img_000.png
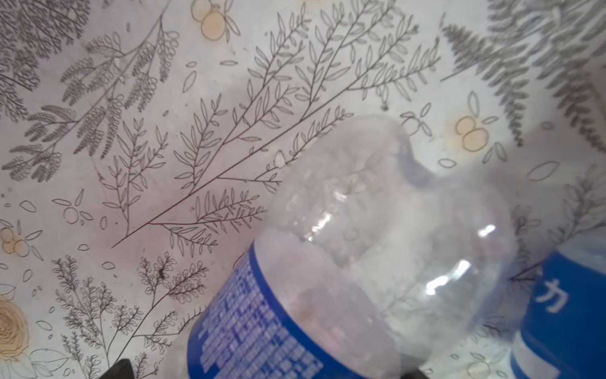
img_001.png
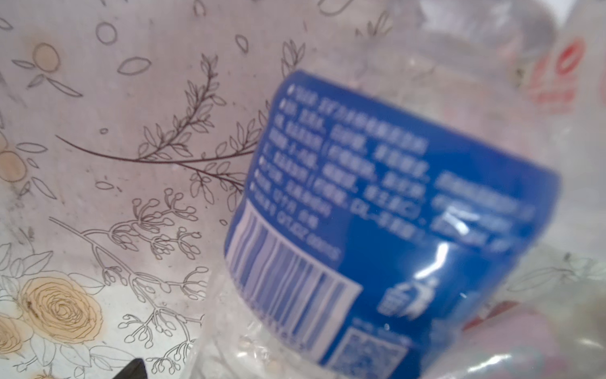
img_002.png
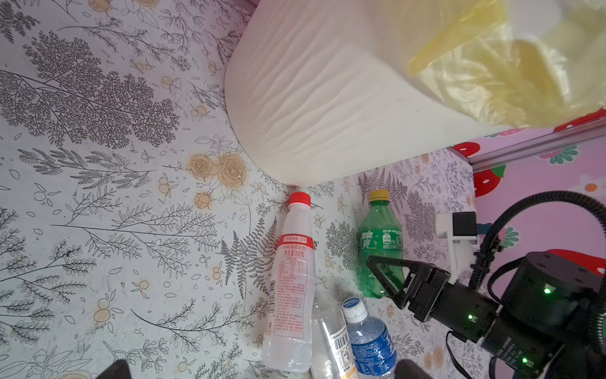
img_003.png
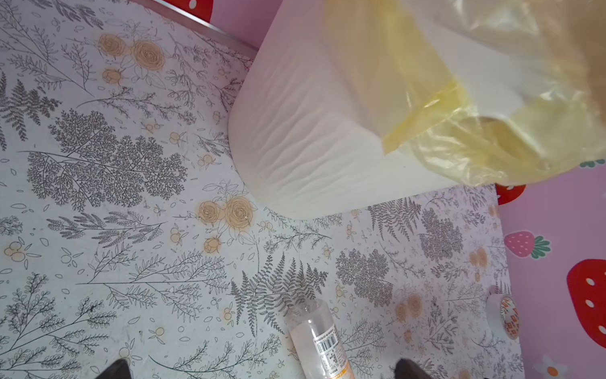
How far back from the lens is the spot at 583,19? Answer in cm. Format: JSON {"result_cm": 13.6}
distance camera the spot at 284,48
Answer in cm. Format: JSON {"result_cm": 24.1}
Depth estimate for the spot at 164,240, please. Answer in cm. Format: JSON {"result_cm": 29.1}
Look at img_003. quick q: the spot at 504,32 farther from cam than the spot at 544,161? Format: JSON {"result": false}
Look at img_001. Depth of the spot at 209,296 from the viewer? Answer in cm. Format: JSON {"result_cm": 11.6}
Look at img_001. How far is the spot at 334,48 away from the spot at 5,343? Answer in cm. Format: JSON {"result_cm": 19.8}
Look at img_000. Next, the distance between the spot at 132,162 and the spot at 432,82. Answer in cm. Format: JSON {"result_cm": 12.7}
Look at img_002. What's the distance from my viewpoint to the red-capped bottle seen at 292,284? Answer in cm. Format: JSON {"result_cm": 30.1}
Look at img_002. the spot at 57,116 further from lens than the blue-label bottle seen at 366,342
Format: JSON {"result": false}
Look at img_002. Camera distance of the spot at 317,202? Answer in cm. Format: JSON {"result_cm": 42.8}
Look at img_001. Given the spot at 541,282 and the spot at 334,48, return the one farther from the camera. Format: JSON {"result": "spot at 541,282"}
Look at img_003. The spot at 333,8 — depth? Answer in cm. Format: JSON {"result_cm": 17.6}
